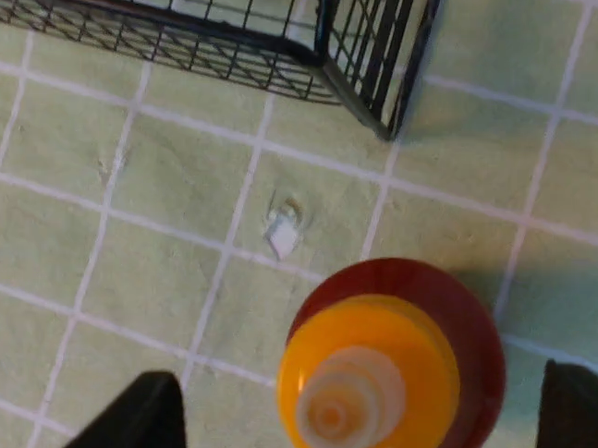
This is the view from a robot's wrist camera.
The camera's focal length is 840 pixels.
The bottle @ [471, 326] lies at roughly 19.8 cm from the camera.
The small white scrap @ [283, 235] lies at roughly 30.5 cm from the camera.
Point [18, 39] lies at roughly 33.9 cm from the camera.
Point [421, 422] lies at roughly 14.7 cm from the camera.
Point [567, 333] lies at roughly 27.9 cm from the camera.
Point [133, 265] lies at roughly 31.7 cm from the camera.
